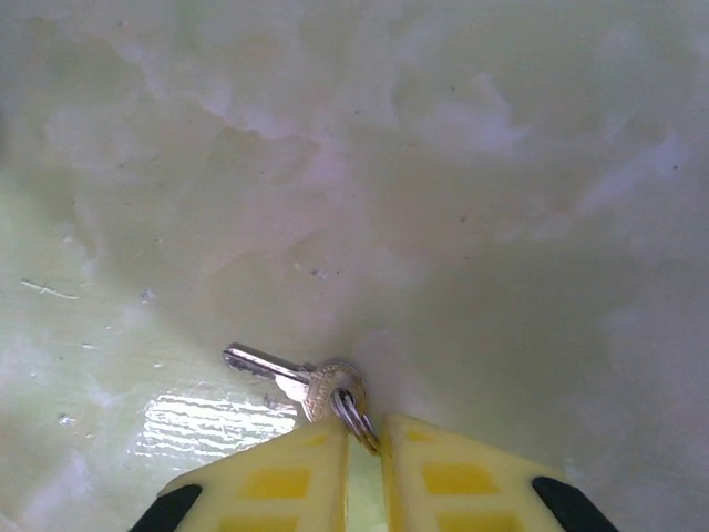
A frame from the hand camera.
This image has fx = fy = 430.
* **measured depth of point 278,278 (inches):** 4
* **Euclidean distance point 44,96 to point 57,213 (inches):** 1
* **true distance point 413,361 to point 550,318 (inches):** 1
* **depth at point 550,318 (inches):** 3
